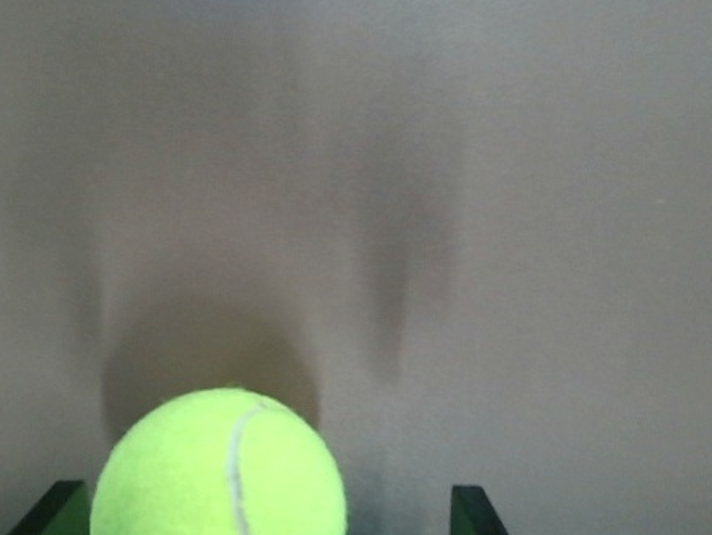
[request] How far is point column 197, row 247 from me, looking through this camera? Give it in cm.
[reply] Depth: 18.2 cm.
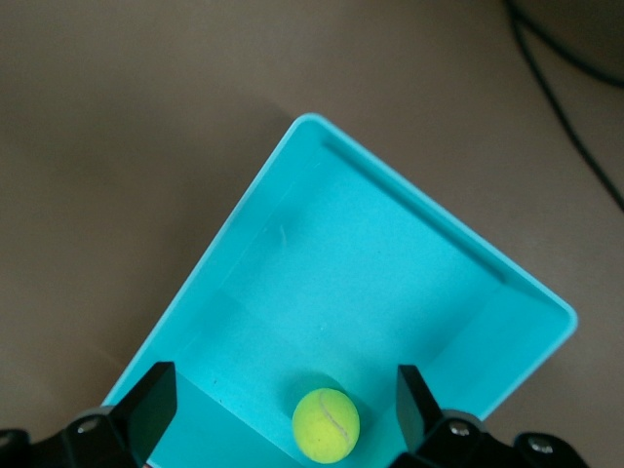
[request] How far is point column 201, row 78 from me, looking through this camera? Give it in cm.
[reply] Depth: 34.6 cm.
